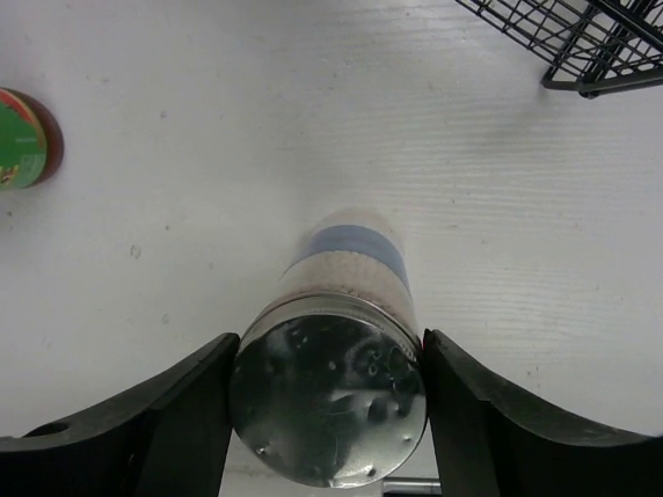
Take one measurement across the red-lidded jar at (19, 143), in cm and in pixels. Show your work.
True size ≈ 4.9 cm
Edge pixels: (19, 93), (19, 188)
Apparent size = 188 − 93 = 95 px
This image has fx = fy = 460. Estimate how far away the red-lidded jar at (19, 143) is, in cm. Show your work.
Distance from the camera = focal length × true size ÷ apparent size = 460 × 4.9 ÷ 95 = 23.7 cm
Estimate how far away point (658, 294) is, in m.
0.268
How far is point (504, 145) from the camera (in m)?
0.245
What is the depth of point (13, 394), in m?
0.312
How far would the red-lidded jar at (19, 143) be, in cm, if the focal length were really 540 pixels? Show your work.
Distance from the camera = focal length × true size ÷ apparent size = 540 × 4.9 ÷ 95 = 27.9 cm
